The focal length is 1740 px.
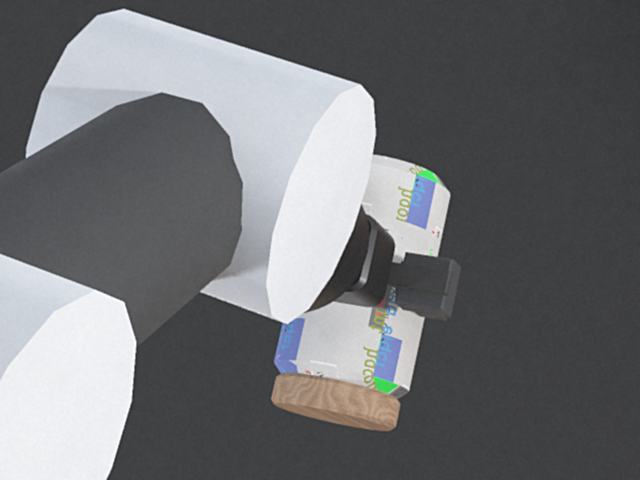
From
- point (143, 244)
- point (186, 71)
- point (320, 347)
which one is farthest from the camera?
point (320, 347)

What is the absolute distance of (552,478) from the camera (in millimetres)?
2160

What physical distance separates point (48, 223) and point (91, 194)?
0.090ft

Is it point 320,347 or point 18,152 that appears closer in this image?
point 320,347

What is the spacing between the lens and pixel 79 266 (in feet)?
1.646

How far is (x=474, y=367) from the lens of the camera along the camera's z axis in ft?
7.524

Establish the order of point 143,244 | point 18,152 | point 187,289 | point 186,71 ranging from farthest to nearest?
point 18,152
point 186,71
point 187,289
point 143,244

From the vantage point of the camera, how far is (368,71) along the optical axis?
2754 millimetres

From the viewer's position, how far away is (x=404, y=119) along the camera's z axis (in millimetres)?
2668

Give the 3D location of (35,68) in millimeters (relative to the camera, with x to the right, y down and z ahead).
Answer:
(-446, -269, 2734)

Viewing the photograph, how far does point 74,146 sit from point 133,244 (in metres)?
0.047

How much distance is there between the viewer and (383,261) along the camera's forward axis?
2.536ft

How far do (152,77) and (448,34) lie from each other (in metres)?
2.246

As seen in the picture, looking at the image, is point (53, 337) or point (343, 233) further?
point (343, 233)

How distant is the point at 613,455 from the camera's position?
7.185 feet

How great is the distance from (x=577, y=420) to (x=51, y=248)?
5.894 ft

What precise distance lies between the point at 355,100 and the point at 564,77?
2.167 m

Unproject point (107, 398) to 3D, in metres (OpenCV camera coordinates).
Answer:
(-0.058, 0.043, 0.477)

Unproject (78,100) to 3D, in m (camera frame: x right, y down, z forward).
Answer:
(-0.086, -0.050, 0.621)

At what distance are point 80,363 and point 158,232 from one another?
97mm

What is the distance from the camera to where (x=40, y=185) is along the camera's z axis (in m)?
0.523

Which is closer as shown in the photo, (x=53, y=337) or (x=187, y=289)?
(x=53, y=337)

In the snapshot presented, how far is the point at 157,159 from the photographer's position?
56.6 cm
